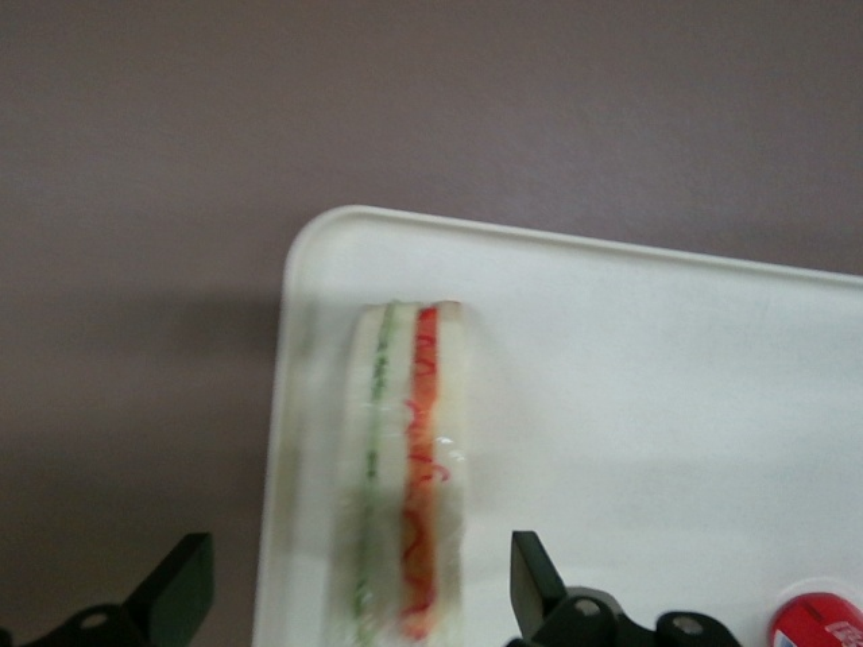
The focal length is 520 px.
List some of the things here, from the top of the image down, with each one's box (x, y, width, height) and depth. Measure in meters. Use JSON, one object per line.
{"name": "white plastic tray", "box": [255, 208, 608, 439], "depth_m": 0.264}
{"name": "wrapped sandwich", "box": [326, 302, 138, 345], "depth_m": 0.190}

